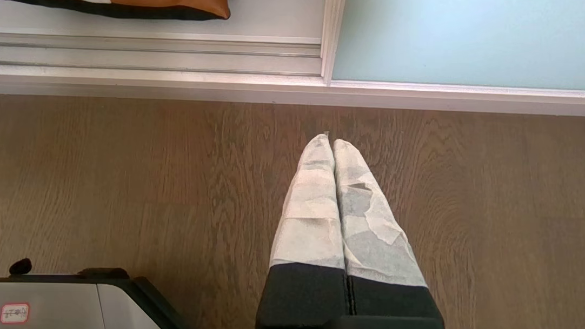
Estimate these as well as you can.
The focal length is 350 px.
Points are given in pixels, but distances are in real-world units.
* **Euclidean distance point (22, 62) to point (423, 16):** 76.8 cm
* **camera-to-point (193, 91) distance:** 74.1 cm
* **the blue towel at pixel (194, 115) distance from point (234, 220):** Not visible
